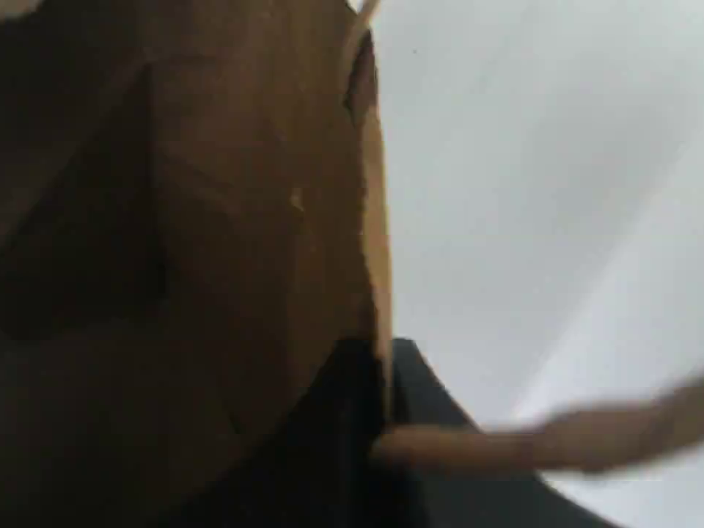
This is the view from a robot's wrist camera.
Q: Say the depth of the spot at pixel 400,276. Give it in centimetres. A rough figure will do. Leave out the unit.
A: 32
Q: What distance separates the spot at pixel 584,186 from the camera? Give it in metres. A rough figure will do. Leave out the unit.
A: 0.28
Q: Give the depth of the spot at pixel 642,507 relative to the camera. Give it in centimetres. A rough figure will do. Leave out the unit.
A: 25
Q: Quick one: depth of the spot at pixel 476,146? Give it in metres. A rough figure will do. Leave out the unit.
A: 0.30
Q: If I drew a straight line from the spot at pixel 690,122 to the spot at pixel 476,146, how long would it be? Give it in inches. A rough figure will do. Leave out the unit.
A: 4
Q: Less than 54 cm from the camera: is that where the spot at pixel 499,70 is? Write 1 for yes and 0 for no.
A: 1
